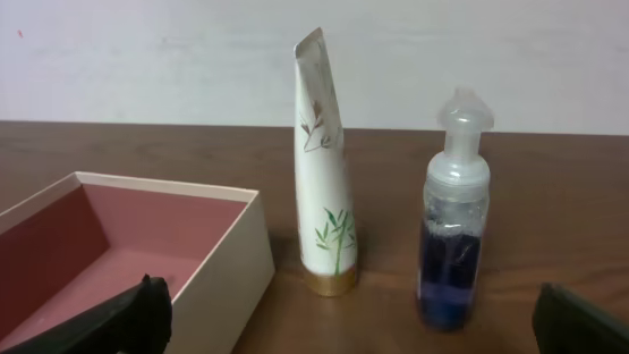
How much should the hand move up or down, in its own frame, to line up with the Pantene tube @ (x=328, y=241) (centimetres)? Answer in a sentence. The up/down move of the end effector in its own frame that lines it up with the Pantene tube @ (x=328, y=241) is 9.2 centimetres down.
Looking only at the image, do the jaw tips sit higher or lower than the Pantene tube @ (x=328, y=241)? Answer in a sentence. In the image, the jaw tips appear lower than the Pantene tube @ (x=328, y=241).
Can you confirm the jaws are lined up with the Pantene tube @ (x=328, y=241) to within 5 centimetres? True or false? False.
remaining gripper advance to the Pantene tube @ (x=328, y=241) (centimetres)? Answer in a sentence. Along where the gripper points, the separation between its tips and the Pantene tube @ (x=328, y=241) is 16.5 centimetres.
